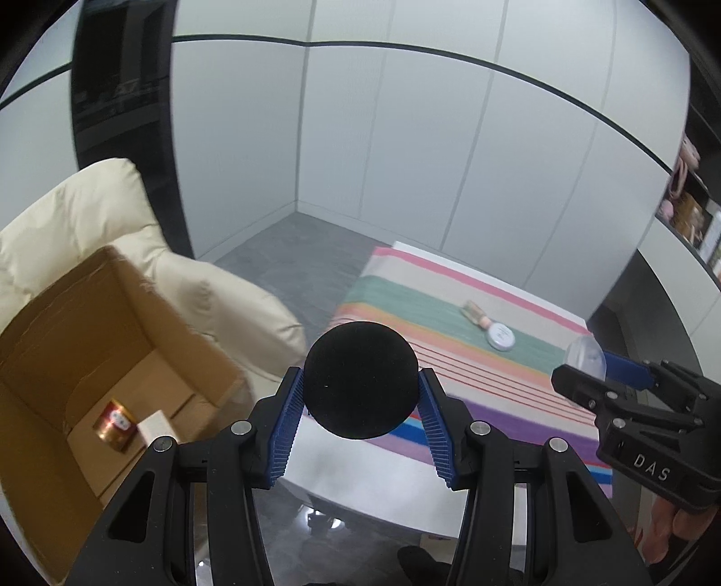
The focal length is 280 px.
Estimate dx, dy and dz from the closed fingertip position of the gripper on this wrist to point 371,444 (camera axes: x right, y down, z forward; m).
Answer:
(0.015, 0.137, 0.179)

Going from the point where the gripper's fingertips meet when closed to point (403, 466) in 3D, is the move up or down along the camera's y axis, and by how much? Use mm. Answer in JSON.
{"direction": "down", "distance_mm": 162}

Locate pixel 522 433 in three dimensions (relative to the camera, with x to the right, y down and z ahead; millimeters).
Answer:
(247, 194, 331)

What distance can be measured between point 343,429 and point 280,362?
29.9 centimetres

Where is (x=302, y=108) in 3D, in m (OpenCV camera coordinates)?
(-0.297, -1.035, 1.176)

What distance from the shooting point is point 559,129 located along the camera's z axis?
71.1 cm

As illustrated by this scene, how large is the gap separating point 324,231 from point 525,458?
151.6cm

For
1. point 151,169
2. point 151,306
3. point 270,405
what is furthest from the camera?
point 151,169

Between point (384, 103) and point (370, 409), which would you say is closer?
point (370, 409)

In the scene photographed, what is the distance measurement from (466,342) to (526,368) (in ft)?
0.416

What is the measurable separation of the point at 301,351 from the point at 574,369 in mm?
331

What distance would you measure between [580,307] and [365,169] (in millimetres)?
1316

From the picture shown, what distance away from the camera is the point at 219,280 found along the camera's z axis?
1.213ft

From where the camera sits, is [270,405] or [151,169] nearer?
[270,405]

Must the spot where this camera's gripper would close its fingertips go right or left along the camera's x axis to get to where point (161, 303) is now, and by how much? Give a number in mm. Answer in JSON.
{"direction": "left", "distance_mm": 177}

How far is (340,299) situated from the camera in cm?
113.8

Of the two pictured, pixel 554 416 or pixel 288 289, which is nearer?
pixel 554 416

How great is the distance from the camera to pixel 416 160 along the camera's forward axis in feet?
3.660

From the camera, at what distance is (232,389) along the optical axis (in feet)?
0.532

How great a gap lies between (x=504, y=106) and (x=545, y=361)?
98.5 centimetres

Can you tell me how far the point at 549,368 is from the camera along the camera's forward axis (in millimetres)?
424

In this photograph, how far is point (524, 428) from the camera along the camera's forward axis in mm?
336

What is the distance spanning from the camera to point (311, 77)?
3.395 feet

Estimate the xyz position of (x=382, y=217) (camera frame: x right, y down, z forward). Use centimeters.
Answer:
(12.4, -45.1, 138.8)

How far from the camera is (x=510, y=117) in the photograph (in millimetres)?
796

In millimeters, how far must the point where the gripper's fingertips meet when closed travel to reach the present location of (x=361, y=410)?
26

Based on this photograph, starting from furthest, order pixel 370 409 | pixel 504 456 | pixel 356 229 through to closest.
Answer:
pixel 356 229
pixel 370 409
pixel 504 456
